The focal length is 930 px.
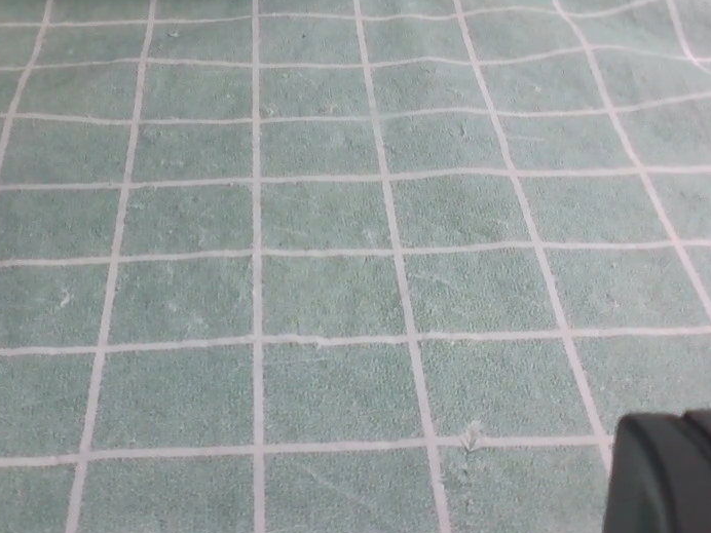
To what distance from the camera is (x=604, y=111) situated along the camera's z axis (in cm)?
38.1

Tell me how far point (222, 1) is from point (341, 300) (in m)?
0.205

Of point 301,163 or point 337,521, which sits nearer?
point 337,521

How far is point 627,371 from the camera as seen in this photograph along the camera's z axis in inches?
11.16

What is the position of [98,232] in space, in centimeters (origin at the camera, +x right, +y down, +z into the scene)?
(-9.0, -1.2, 32.0)

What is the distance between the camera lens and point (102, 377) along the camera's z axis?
0.274 meters

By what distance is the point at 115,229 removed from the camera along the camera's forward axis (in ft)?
1.054

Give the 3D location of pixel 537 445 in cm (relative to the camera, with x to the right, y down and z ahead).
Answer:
(5.1, 5.0, 26.3)

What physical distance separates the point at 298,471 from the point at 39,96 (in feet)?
0.681

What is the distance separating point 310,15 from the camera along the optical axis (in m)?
0.431

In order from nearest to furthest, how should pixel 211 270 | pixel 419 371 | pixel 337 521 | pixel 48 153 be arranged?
pixel 337 521, pixel 419 371, pixel 211 270, pixel 48 153

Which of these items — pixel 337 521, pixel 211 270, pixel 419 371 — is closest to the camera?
pixel 337 521

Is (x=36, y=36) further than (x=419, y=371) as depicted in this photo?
Yes

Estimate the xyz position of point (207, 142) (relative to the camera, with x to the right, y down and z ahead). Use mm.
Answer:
(-58, -49, 361)

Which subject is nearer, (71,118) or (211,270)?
(211,270)

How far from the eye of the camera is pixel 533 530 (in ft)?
0.801

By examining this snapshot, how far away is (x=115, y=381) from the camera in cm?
27.3

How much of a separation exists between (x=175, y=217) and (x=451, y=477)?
137 millimetres

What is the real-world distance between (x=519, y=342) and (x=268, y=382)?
0.078 metres

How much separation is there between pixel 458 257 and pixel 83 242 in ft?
0.421

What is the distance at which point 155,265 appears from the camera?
0.309 meters

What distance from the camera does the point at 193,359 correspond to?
0.281 m

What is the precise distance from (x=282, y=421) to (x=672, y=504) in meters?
0.181
